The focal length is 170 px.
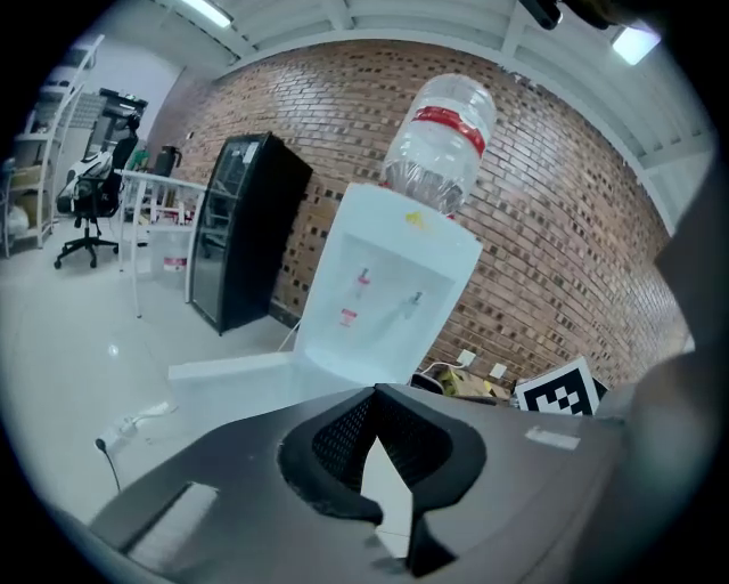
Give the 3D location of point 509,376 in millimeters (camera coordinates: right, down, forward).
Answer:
(883, 515, 823)

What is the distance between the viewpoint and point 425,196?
0.353m

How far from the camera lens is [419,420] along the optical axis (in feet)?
0.208

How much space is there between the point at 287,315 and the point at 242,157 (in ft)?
3.042

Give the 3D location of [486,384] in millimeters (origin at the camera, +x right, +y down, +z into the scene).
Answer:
(694, 528, 810)

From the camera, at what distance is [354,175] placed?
833mm

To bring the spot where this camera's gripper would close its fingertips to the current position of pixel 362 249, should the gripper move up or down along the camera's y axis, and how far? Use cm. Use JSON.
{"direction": "up", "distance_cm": 13.4}

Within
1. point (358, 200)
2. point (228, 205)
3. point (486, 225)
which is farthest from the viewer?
point (486, 225)

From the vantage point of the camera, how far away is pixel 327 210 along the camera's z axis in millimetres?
907

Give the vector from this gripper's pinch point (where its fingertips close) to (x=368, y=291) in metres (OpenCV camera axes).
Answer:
(-0.005, -0.058, 0.228)

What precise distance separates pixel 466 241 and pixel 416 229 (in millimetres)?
102

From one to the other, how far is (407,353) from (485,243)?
73.2cm

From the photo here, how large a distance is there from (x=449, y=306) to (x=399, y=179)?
0.992ft

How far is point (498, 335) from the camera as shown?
0.807 meters

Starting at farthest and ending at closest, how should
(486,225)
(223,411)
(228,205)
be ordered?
(486,225) > (228,205) > (223,411)

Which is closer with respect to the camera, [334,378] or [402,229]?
[402,229]

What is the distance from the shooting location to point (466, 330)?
0.846 metres

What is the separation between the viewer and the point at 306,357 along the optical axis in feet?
1.190

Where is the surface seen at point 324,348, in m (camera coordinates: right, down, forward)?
(-0.100, 0.128, 0.386)

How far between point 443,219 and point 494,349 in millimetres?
918

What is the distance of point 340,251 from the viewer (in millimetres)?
309

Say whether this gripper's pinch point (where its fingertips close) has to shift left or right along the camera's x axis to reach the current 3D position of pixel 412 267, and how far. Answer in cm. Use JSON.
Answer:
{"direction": "right", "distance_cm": 7.7}

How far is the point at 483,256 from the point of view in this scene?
2.490 ft

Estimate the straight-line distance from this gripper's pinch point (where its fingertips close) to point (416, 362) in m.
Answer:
0.308

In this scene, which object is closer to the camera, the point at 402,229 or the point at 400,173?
the point at 402,229

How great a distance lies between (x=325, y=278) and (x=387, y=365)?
25.3cm
